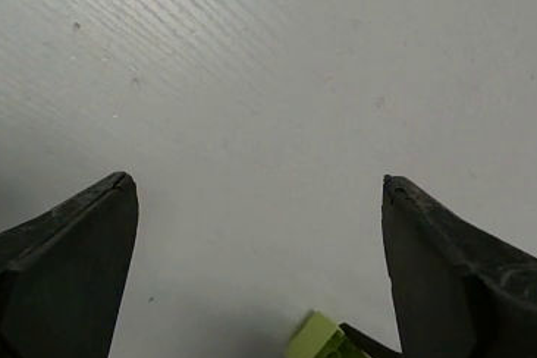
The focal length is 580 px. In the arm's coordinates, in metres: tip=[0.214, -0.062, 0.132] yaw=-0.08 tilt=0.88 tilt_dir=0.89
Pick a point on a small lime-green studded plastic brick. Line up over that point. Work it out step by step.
Small lime-green studded plastic brick: pixel (323, 355)
Going straight down, the gripper lands at: (108, 116)
Error right in the image ≈ 0.103 m
Error up in the image ≈ -0.140 m
Image right, in the arm's axes = (cos(yaw), sin(yaw)) = (cos(-0.08), sin(-0.08)) = (0.997, -0.080)
Image up, in the arm's axes = (-sin(yaw), cos(yaw)) = (0.080, 0.997)
Move = error right × image right + error up × image up = 0.103 × (0.997, -0.080) + (-0.140) × (0.080, 0.997) = (0.091, -0.148) m
New position = tip + move = (0.214, -0.062) + (0.091, -0.148) = (0.305, -0.210) m
Length of the move = √(0.091² + (-0.148)²) = 0.174 m
Lined up already (within 0.02 m)? 0.174 ≥ 0.02, so no
